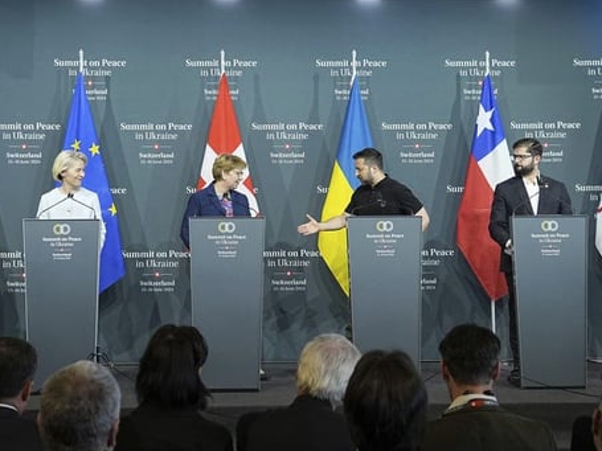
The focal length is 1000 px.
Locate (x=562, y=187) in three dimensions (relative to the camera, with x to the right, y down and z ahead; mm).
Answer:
(1806, -264, 6874)

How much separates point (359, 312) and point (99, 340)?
2663 mm

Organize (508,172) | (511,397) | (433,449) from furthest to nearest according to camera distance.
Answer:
(508,172) → (511,397) → (433,449)

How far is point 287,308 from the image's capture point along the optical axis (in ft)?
25.8

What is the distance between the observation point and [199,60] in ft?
26.1

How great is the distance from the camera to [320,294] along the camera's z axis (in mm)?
7889

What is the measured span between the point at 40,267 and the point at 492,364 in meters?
3.62

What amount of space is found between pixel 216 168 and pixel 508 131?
8.31 feet

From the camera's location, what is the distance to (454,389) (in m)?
3.19

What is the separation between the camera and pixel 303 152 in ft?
26.1

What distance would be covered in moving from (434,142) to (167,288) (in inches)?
95.7

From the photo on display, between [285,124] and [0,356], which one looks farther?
[285,124]

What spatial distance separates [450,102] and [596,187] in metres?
1.35

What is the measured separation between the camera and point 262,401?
5757 mm

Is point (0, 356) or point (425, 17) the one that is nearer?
point (0, 356)

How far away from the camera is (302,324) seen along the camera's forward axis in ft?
25.8

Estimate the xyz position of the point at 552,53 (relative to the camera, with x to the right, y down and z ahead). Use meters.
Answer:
(2.02, -1.39, 8.04)

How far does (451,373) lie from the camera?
124 inches

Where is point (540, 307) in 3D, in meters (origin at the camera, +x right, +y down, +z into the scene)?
(1.41, 0.48, 5.89)

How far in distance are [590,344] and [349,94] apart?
9.02 feet

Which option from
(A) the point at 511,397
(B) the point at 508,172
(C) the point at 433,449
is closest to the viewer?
(C) the point at 433,449

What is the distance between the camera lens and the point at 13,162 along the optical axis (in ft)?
25.8

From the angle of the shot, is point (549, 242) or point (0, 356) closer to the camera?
point (0, 356)
